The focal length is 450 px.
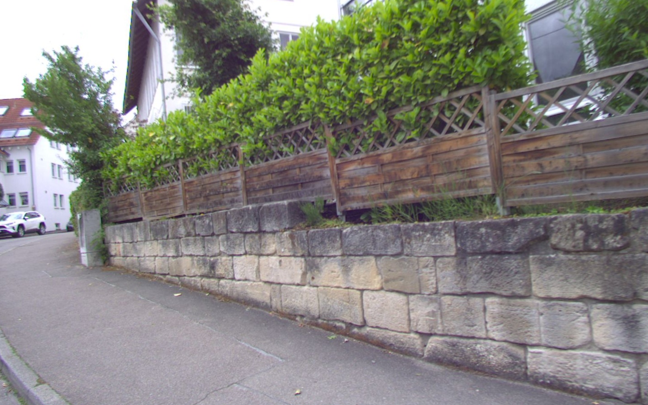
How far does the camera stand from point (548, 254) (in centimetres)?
289

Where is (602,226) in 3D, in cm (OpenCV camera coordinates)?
(168, 14, 270)

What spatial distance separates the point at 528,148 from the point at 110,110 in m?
9.53

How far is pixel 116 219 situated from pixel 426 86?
784cm

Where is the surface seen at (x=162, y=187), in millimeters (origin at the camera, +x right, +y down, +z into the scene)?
(-2853, -257, 8014)

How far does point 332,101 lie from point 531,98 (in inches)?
76.8

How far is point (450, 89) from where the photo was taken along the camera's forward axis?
152 inches

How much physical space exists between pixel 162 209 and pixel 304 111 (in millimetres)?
4129

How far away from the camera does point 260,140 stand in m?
5.78

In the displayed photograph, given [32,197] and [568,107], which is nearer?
[568,107]

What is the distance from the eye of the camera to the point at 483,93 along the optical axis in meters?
3.68

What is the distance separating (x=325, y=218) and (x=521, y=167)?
2129mm

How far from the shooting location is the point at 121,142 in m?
10.1

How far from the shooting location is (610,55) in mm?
3584

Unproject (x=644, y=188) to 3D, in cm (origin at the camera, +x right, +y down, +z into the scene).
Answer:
(214, -9, 298)

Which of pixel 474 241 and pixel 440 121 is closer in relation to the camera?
pixel 474 241

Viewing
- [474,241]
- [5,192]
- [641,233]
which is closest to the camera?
[641,233]

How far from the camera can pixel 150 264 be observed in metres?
7.50

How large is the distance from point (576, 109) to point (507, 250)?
44.4 inches

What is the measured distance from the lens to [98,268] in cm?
927

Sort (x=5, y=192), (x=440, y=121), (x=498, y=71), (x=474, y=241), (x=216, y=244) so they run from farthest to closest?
(x=5, y=192) > (x=216, y=244) > (x=440, y=121) > (x=498, y=71) > (x=474, y=241)

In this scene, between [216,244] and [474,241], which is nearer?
[474,241]

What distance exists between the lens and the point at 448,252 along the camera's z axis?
328 cm
